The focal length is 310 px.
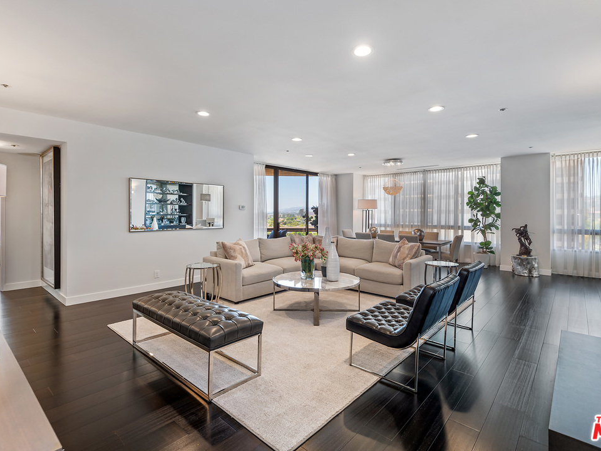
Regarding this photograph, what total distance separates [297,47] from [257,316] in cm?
302

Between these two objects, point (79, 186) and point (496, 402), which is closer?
point (496, 402)

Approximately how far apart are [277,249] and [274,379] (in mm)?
3474

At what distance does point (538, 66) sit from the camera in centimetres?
272

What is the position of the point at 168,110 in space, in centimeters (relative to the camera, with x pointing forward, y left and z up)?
(396, 165, 144)

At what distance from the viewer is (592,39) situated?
2.31m

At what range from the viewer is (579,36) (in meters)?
2.27

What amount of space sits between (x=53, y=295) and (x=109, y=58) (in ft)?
13.5

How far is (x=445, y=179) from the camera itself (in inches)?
349

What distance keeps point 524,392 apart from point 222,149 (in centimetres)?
586

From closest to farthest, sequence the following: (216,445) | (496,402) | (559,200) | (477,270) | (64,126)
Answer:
(216,445) < (496,402) < (477,270) < (64,126) < (559,200)

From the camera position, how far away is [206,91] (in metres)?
3.34

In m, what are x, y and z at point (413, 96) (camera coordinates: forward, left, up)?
(3.44, -1.25, 1.42)

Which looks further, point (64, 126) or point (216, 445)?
point (64, 126)

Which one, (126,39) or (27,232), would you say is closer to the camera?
(126,39)

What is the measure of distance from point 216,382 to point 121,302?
2.94m

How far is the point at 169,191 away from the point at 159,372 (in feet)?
11.9

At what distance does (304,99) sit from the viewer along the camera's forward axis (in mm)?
3562

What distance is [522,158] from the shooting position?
6.88 m

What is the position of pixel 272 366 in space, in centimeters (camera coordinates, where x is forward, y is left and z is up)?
(271, 24, -121)

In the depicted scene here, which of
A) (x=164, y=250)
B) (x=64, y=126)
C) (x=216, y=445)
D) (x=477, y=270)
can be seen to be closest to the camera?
(x=216, y=445)

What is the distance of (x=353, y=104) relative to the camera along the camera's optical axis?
372cm

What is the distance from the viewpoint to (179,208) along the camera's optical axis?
5.74 m
